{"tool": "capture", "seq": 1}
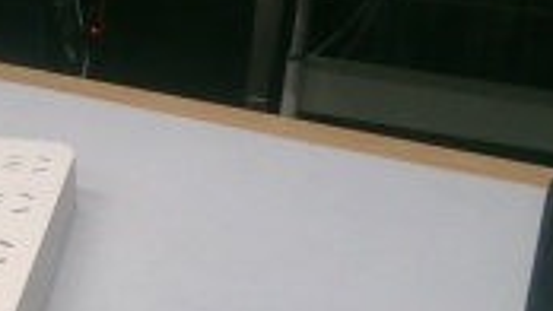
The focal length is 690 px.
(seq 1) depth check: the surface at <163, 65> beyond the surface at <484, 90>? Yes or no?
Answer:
Yes
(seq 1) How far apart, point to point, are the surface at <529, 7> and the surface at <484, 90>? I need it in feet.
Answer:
The distance separating the surface at <529, 7> and the surface at <484, 90> is roughly 1.0 feet.
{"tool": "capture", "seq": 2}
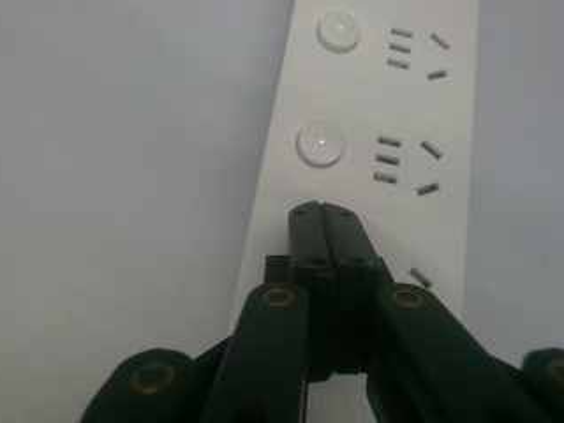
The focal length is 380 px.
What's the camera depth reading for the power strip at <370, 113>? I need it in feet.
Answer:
The power strip at <370, 113> is at a depth of 0.4 feet.
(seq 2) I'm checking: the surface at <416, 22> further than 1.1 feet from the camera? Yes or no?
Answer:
No
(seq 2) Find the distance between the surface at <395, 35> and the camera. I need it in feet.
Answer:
The surface at <395, 35> sits 0.5 feet from the camera.
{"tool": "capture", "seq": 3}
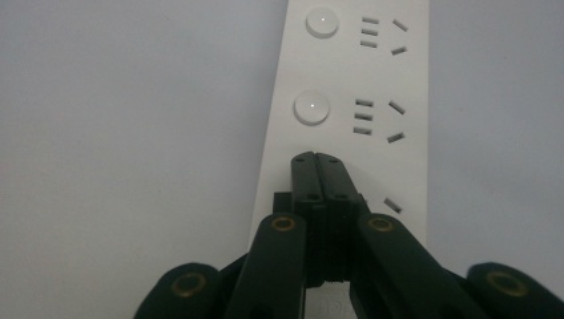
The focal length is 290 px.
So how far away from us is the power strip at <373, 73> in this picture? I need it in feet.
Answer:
The depth of the power strip at <373, 73> is 0.4 feet.
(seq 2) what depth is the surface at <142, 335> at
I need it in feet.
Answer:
The photo places the surface at <142, 335> at a depth of 0.4 feet.
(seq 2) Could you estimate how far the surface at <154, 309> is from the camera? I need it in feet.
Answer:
The photo places the surface at <154, 309> at a depth of 0.4 feet.
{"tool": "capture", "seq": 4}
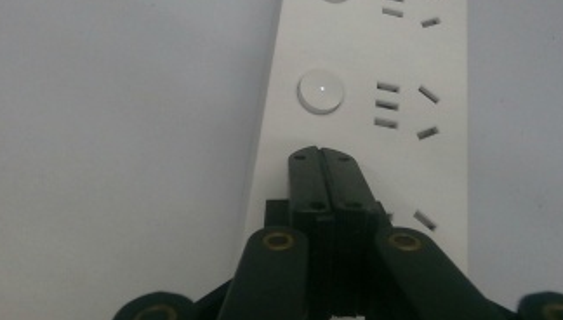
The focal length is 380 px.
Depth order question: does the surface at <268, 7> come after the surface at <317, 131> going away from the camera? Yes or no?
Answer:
Yes
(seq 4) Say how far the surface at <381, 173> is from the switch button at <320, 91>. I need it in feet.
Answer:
distance from the surface at <381, 173> to the switch button at <320, 91> is roughly 0.1 feet
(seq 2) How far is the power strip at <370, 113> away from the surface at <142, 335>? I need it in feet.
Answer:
The direct distance between the power strip at <370, 113> and the surface at <142, 335> works out to 0.4 feet.
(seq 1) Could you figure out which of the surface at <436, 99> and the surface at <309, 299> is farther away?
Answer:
Comparing how far the surface at <436, 99> and the surface at <309, 299> are from the camera, the farther is the surface at <436, 99>.
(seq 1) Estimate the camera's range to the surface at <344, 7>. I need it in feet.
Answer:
The photo places the surface at <344, 7> at a depth of 7.2 feet.
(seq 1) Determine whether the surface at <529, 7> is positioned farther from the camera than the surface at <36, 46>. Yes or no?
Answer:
Yes
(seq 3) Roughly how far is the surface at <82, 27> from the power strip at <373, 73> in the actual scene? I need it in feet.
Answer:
The power strip at <373, 73> lies at a distance from the surface at <82, 27> of about 0.5 feet.
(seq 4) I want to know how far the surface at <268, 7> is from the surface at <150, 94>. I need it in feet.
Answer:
The surface at <268, 7> and the surface at <150, 94> are 0.2 feet apart.
